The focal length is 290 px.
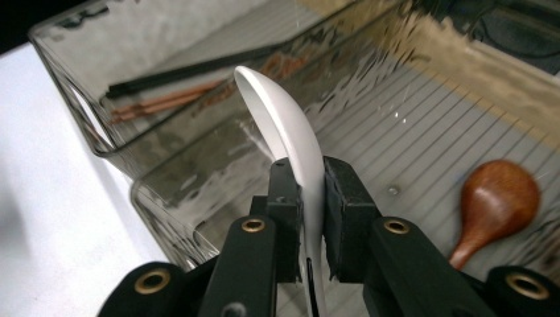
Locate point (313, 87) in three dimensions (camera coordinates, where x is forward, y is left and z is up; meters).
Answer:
(0.191, -0.023, 0.047)

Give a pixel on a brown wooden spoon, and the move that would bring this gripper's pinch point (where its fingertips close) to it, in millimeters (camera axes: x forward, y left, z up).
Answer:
(498, 201), offset (62, -125, -20)

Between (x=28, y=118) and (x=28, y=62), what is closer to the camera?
(x=28, y=118)

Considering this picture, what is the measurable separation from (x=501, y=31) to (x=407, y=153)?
0.355ft

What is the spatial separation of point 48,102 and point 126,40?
0.362 feet

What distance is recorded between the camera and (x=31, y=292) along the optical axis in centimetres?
19.4

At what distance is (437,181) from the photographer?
0.656 ft

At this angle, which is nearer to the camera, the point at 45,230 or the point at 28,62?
the point at 45,230

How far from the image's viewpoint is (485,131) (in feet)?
0.71

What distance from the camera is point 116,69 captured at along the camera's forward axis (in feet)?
0.90

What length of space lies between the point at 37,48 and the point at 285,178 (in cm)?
23.2

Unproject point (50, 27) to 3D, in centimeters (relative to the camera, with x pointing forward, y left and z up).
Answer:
(22.0, 17.7, 10.2)

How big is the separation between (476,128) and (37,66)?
443 millimetres

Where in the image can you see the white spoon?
(280,124)

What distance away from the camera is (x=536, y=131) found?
0.21 metres

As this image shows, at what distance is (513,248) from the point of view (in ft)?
0.57

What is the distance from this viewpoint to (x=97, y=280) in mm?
193

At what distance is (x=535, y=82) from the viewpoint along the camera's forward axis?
205 mm

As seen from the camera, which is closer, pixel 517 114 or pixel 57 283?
pixel 57 283
